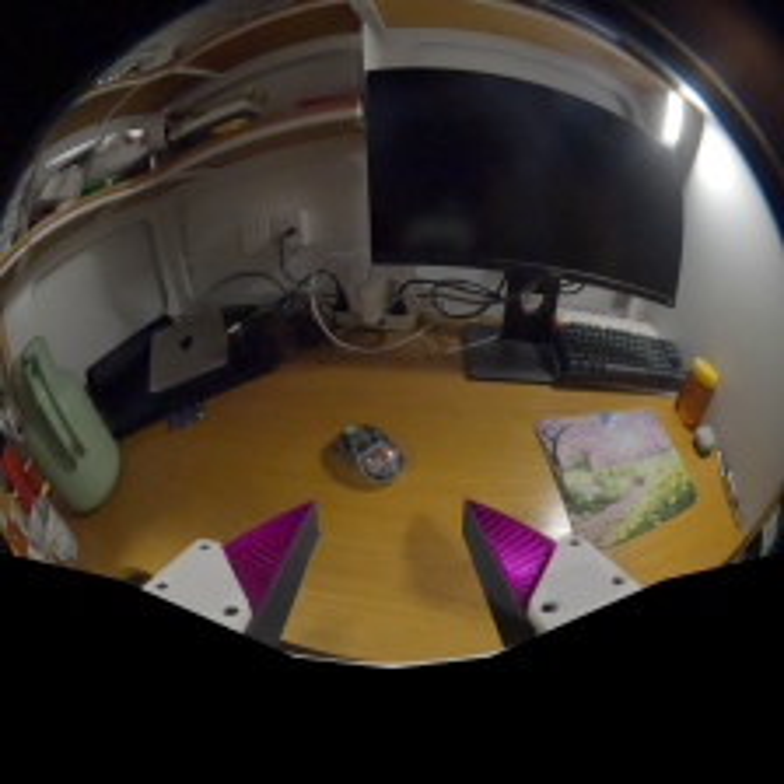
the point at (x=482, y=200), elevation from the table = 28.2 cm
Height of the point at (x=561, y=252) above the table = 22.2 cm
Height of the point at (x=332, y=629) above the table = 0.0 cm
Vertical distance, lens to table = 30.1 cm
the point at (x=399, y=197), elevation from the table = 28.1 cm
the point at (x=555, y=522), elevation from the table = 0.0 cm
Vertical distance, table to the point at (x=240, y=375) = 2.1 cm
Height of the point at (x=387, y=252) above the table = 19.9 cm
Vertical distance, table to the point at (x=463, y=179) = 31.2 cm
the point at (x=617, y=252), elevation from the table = 24.5 cm
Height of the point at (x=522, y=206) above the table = 28.1 cm
